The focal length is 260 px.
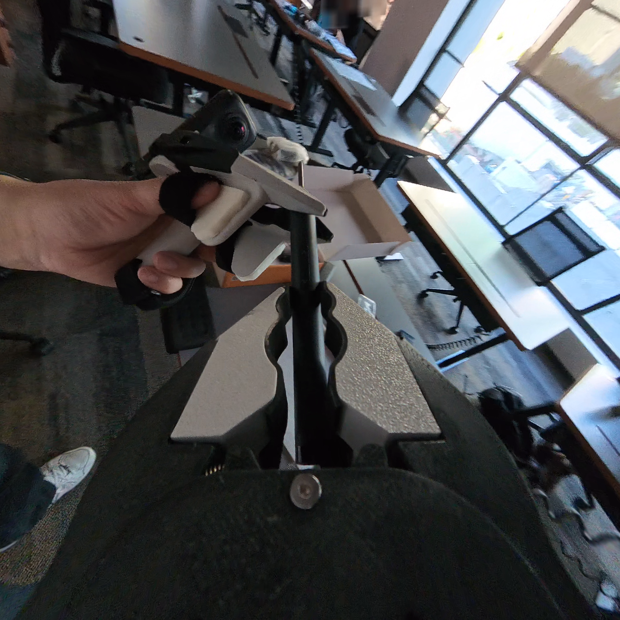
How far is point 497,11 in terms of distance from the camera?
293.3cm

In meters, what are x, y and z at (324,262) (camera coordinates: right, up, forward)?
(0.047, 0.152, 0.832)

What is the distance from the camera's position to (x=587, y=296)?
2.650 m

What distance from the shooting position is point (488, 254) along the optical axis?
1.689 m

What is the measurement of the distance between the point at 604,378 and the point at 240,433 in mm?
2187

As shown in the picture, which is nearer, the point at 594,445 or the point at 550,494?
the point at 594,445

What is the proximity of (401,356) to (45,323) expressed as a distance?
4.810ft

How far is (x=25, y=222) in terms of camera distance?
0.528 ft

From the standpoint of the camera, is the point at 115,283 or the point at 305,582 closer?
the point at 305,582

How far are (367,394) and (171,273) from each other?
6.91 inches

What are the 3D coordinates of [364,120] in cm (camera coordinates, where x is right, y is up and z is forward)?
(37.8, 131.5, 180.9)

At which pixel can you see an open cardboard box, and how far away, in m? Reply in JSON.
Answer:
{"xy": [355, 207], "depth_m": 0.978}

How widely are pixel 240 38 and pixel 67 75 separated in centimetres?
94.6

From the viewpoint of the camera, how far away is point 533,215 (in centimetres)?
292.2

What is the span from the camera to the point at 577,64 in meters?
2.490

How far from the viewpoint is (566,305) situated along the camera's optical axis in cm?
272.9

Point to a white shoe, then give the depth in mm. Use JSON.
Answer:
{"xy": [67, 470], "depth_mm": 821}

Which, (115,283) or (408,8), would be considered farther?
(408,8)

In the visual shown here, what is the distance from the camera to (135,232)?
17.6cm

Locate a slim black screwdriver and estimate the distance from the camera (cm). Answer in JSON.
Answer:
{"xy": [303, 335], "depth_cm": 13.5}
